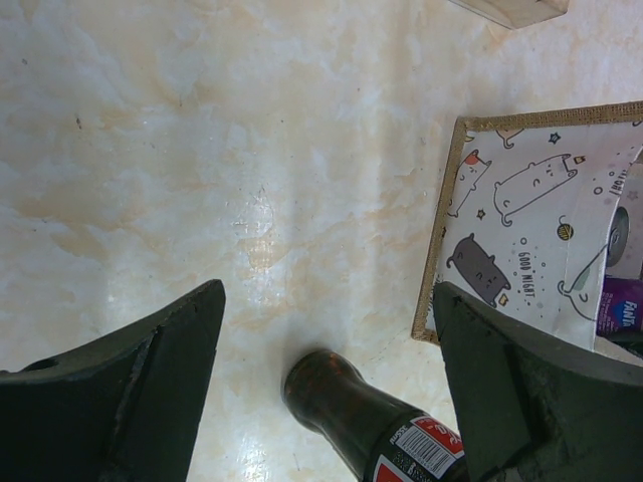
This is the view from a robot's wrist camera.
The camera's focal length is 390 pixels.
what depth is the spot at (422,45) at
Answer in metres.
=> roughly 0.34m
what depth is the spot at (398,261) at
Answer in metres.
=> roughly 0.36m
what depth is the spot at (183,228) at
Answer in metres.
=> roughly 0.25m
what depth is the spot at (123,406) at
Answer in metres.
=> roughly 0.08m
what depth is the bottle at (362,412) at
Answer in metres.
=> roughly 0.25m
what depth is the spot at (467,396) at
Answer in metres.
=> roughly 0.11m
